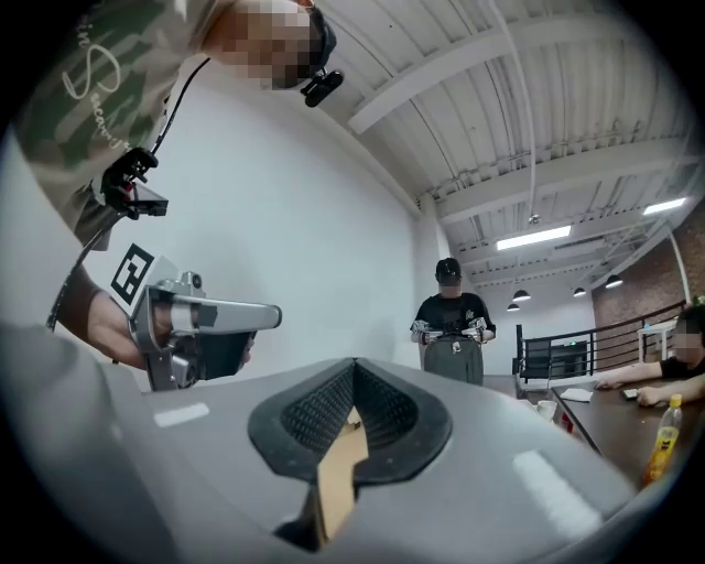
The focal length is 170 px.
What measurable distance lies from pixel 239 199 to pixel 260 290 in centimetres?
41.5

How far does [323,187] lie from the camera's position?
38.53 inches

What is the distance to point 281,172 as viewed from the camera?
77.2 centimetres

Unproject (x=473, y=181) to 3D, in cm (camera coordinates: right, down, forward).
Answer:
(152.9, -126.3, 170.9)

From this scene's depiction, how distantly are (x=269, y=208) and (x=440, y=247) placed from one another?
1774mm

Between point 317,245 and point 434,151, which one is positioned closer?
point 317,245

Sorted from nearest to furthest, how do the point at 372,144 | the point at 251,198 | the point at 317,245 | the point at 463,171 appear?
the point at 251,198
the point at 317,245
the point at 372,144
the point at 463,171

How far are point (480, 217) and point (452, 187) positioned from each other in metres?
0.948

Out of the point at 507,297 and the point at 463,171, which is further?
the point at 507,297

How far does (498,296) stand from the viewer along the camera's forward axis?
4.656 meters

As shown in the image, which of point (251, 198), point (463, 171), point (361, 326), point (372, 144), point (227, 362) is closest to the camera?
point (227, 362)

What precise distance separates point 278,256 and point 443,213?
2.184m

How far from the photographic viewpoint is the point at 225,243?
1.802 feet

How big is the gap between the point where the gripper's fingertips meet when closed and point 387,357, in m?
1.200

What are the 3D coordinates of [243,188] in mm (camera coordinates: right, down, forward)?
(-514, -409, 621)

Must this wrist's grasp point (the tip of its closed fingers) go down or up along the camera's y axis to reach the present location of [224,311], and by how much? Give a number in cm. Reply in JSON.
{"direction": "up", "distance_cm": 2.3}

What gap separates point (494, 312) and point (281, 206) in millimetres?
6624

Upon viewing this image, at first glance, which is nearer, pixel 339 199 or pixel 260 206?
pixel 260 206

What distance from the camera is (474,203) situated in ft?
5.612

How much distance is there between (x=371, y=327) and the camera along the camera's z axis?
1.086m

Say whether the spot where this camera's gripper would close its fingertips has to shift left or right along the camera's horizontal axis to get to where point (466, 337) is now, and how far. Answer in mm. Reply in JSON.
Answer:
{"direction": "right", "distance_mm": 616}

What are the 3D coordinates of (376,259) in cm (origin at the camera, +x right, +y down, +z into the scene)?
(15.6, -14.2, 125.5)

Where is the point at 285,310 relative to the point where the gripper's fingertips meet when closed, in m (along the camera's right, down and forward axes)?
(-0.303, 0.090, 0.587)

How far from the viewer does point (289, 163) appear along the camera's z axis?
813mm

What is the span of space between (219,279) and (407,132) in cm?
196.3

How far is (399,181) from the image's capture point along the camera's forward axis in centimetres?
173.3

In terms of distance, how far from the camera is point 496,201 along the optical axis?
1.517 meters
